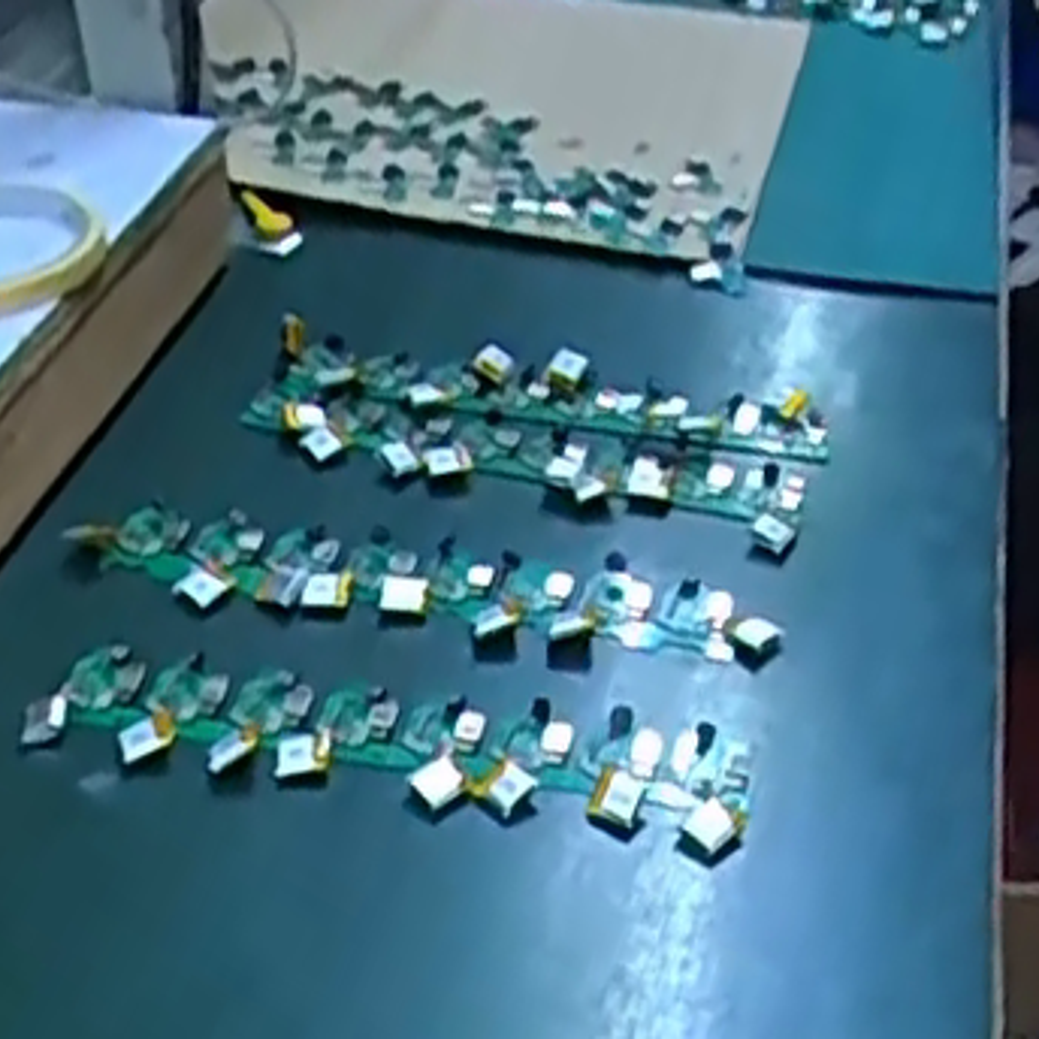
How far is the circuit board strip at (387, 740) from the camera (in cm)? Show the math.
Opposite edges: (61, 683), (747, 797)
True span: about 21.6 cm
Span in pixels = sqrt((747 - 61)^2 + (797 - 683)^2) = 695 px
Focal length: about 1690 px
Depth = focal length * true span / span in pixels = 1690 * 21.6 / 695 = 52.5 cm
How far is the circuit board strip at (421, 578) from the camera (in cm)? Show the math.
Opposite edges: (79, 547), (776, 623)
True span: about 24.4 cm
Span in pixels = sqrt((776 - 79)^2 + (623 - 547)^2) = 701 px
Depth = focal length * true span / span in pixels = 1690 * 24.4 / 701 = 58.8 cm
